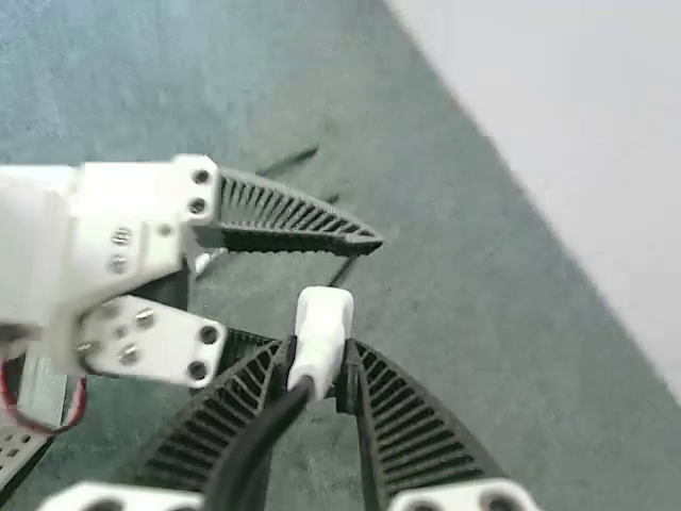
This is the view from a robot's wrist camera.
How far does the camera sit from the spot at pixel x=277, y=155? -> 0.467 m or so.
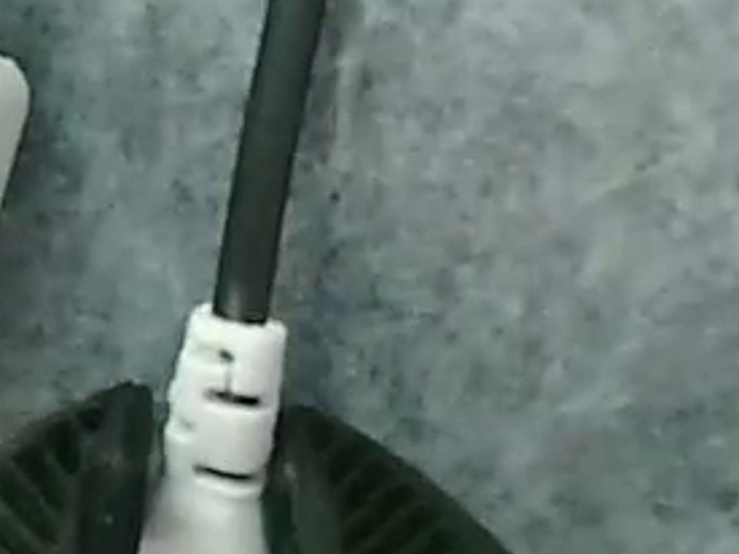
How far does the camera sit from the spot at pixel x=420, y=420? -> 0.120 m or so.
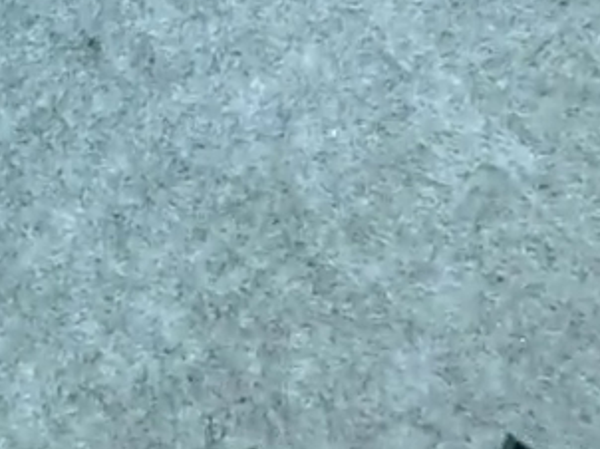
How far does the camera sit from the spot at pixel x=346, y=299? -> 0.217 m or so.
